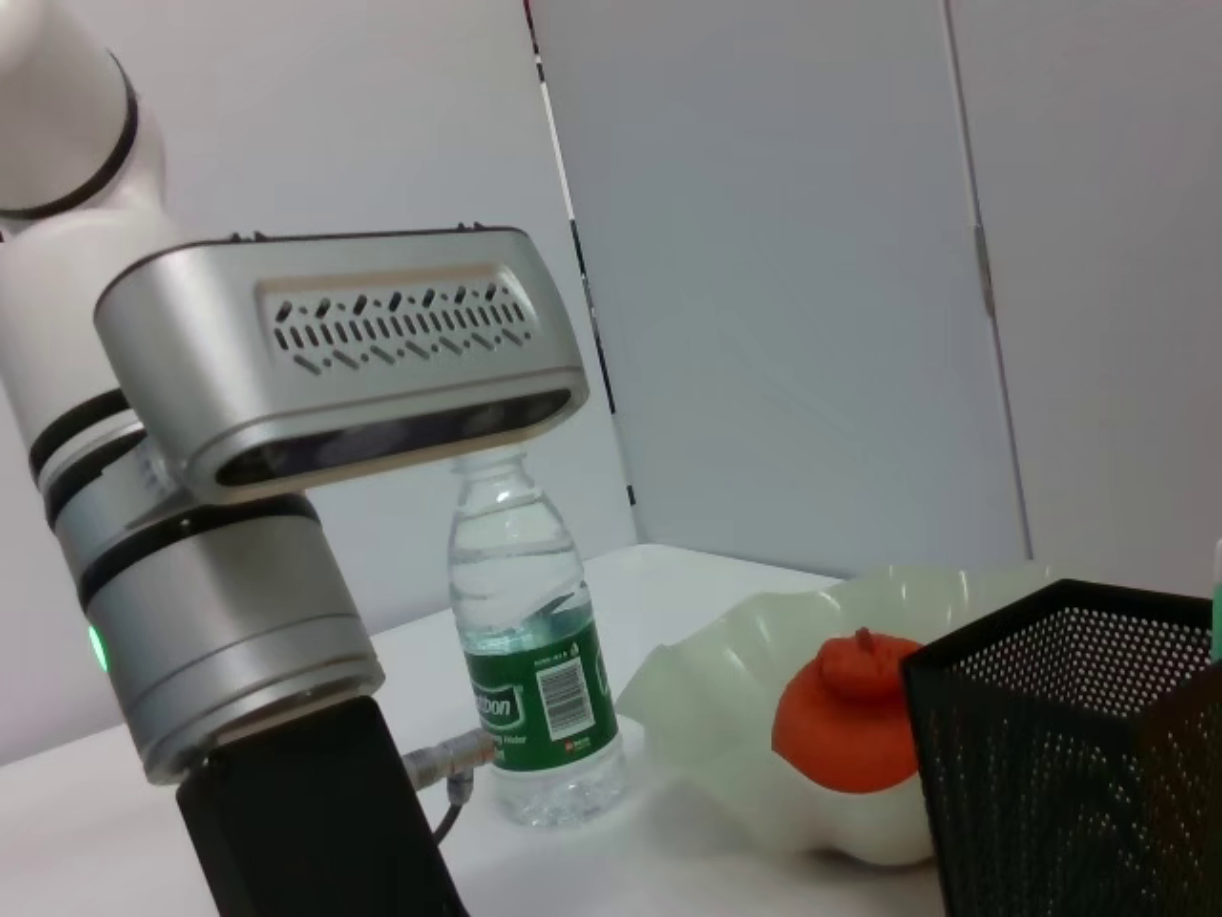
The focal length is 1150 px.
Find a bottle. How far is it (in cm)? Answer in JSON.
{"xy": [524, 612], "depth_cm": 49.1}
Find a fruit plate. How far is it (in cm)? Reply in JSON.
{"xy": [701, 696], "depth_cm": 52.4}
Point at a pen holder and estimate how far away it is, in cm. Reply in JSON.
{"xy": [1066, 715], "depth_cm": 27.3}
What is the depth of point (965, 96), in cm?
58.5
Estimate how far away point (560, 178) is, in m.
0.937
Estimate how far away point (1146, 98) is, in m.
0.505
